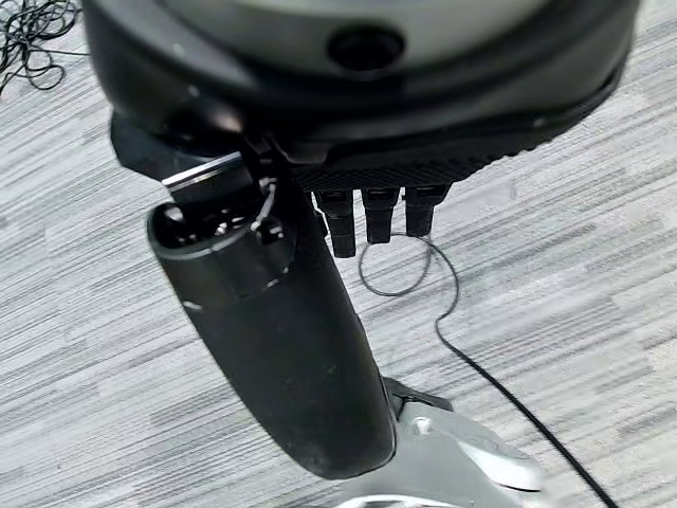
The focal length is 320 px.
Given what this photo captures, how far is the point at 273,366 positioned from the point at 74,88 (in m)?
1.278

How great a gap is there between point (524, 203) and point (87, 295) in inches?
41.32

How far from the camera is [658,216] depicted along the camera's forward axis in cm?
62.3

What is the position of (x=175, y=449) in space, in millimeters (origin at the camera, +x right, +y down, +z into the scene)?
(-363, 419, 712)

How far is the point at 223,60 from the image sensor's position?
0.149 feet

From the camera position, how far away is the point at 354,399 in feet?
0.282

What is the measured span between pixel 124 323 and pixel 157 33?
2.961ft

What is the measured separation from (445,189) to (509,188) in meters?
0.669

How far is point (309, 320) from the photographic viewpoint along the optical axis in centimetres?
7.2

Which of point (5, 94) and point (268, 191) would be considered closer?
point (268, 191)

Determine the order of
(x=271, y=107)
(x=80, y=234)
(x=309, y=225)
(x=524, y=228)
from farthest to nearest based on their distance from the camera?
(x=80, y=234)
(x=524, y=228)
(x=309, y=225)
(x=271, y=107)

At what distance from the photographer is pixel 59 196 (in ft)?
2.885

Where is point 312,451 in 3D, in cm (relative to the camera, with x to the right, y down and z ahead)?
(-0.7, 5.1, 8.6)

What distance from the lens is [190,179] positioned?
0.200 ft

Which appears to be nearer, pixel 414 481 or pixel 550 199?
pixel 414 481

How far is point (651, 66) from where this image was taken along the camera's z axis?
666mm

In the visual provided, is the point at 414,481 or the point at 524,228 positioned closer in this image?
the point at 414,481

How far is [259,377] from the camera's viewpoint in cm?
7.3

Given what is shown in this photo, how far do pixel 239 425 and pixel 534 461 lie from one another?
0.555 m

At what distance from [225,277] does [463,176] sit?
0.190ft

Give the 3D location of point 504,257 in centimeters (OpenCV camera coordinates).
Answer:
(34.0, -0.8, 65.5)

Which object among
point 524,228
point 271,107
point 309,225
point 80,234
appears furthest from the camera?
point 80,234

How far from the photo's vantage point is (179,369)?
29.01 inches
